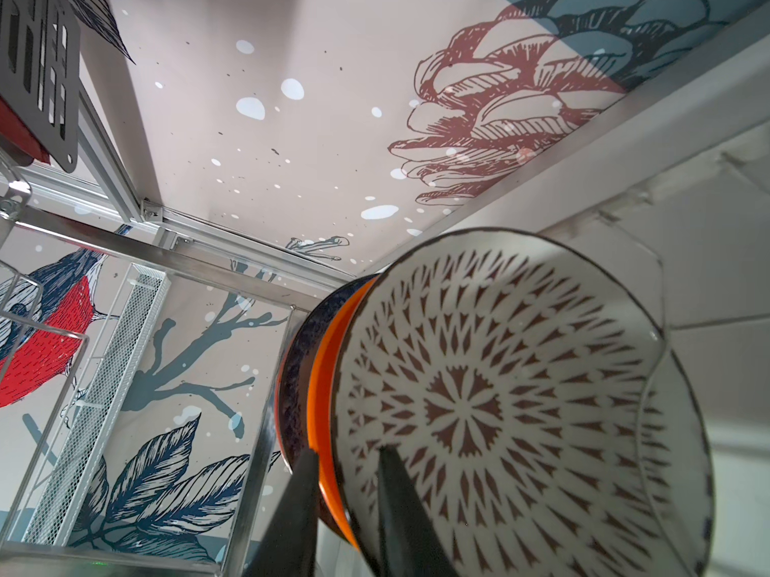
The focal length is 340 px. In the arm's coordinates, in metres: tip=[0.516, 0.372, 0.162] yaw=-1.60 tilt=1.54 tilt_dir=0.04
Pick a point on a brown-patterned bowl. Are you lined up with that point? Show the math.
Brown-patterned bowl: pixel (521, 406)
Spot straight below the gripper: (564, 526)
Gap right in the picture ≈ 0.008 m, ignoring height (the point only appears left of the landing spot because of the viewpoint)
Gap up in the picture ≈ 0.037 m
Picture right, in the arm's axes = (cos(yaw), sin(yaw)) = (cos(-1.60), sin(-1.60)) = (-0.029, -1.000)
Picture up, in the arm's axes = (-sin(yaw), cos(yaw)) = (1.000, -0.029)
Move = gap right × picture right + gap up × picture up = 0.008 × (-0.029, -1.000) + 0.037 × (1.000, -0.029) = (0.037, -0.009) m
New position = tip + move = (0.516, 0.372) + (0.037, -0.009) = (0.553, 0.363) m
Distance to move = √(0.037² + (-0.009)²) = 0.038 m
Lined up (within 0.02 m)? 0.038 ≥ 0.02, so no
